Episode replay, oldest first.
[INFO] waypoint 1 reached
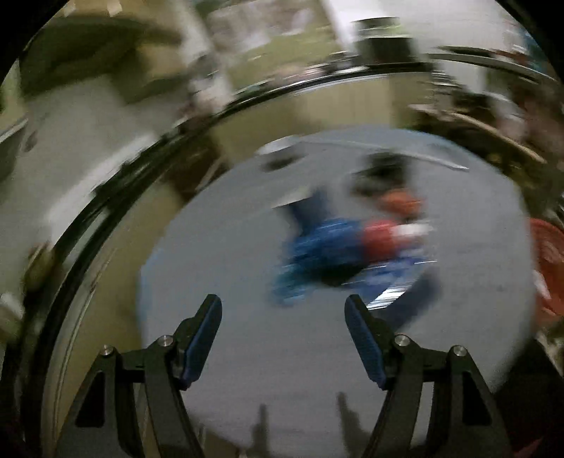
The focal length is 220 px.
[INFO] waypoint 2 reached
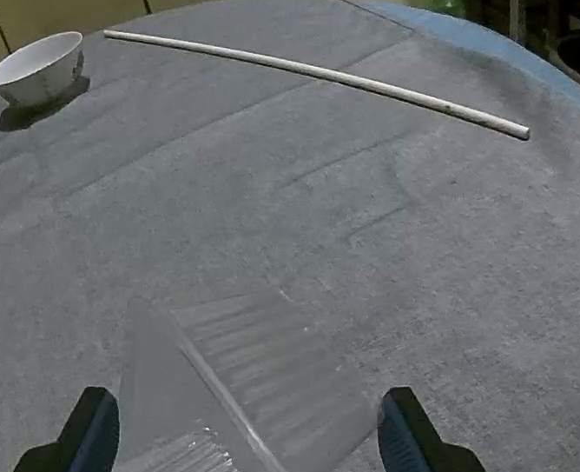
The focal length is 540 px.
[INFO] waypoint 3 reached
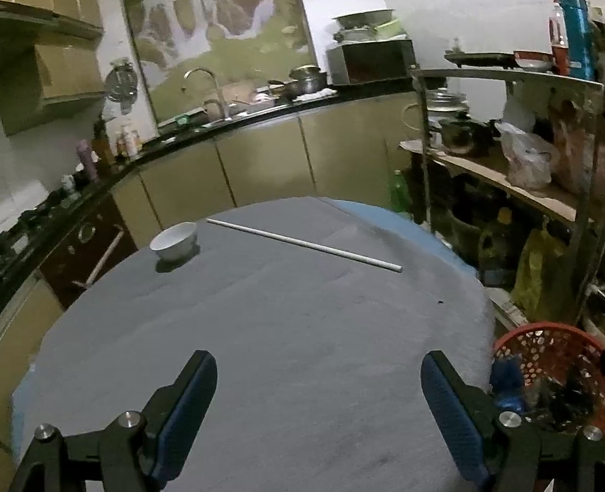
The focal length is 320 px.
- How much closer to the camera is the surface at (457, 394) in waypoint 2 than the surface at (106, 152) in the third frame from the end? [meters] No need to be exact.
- 0.63 m
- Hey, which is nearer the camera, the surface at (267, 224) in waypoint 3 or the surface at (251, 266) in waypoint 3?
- the surface at (251, 266) in waypoint 3
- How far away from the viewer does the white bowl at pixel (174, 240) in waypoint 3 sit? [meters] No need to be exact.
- 0.70 m
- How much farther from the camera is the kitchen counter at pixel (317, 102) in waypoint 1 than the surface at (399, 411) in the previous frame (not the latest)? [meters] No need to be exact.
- 1.13 m
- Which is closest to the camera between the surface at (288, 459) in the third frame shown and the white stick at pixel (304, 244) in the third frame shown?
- the surface at (288, 459) in the third frame shown
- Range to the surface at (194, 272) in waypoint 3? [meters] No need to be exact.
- 0.62 m
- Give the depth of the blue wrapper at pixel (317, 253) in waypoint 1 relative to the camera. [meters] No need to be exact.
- 0.26 m
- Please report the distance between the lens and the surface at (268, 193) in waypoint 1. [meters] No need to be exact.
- 0.50 m
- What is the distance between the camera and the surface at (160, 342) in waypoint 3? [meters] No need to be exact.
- 0.46 m
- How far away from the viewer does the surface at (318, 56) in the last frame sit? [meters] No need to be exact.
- 1.83 m
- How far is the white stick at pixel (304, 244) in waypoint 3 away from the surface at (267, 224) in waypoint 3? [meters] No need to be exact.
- 0.15 m
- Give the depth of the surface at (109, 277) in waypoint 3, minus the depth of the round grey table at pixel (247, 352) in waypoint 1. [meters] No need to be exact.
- 0.48 m
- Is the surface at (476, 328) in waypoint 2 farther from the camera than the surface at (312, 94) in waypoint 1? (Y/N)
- N
